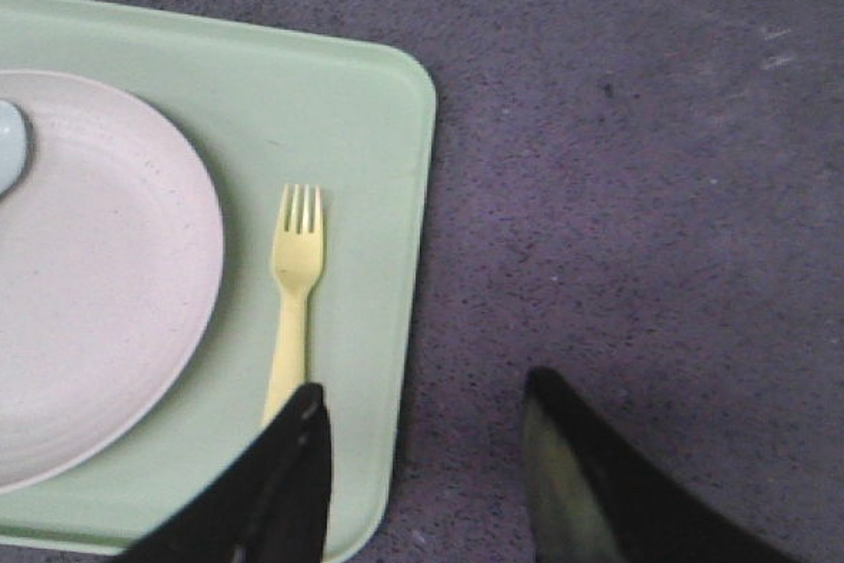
Where does the plate near [96, 270] sit laterally compared with the fingertips?
=> 16.1 cm to the left
How far must I push the gripper forward so the fingertips line up with the plate near [96, 270]?
=> roughly 21.5 cm
